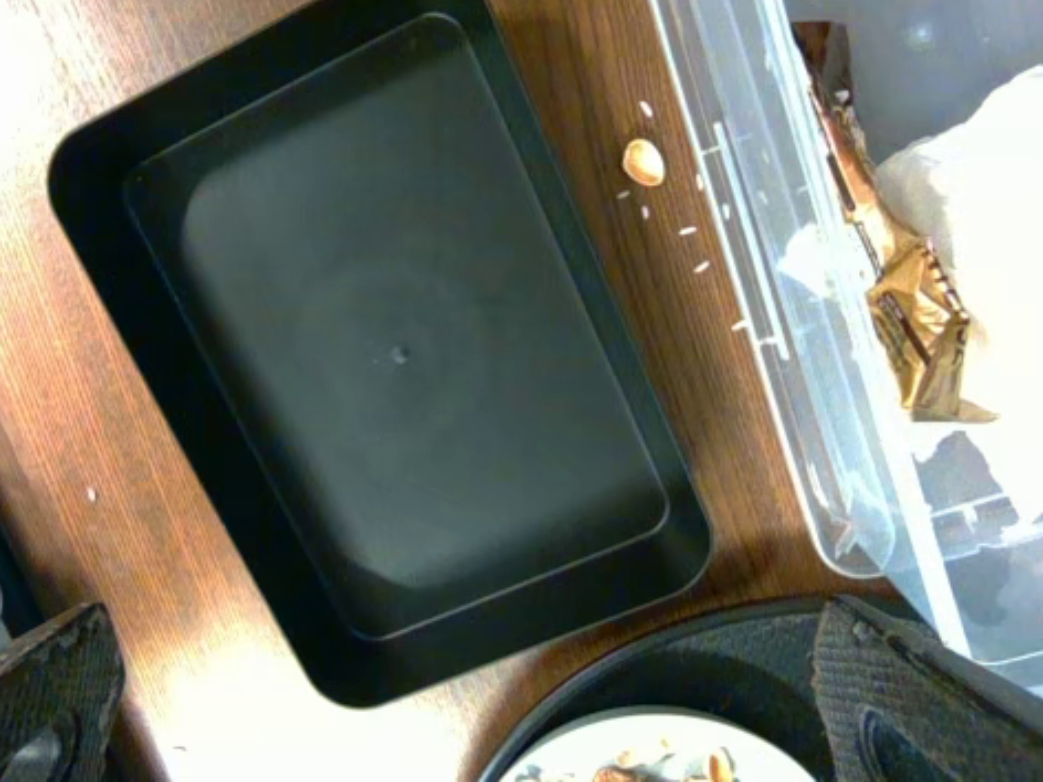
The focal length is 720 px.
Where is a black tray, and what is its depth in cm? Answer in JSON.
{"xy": [317, 208], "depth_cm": 31.3}
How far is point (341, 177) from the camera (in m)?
0.31
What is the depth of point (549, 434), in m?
0.33
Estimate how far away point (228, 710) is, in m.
0.37
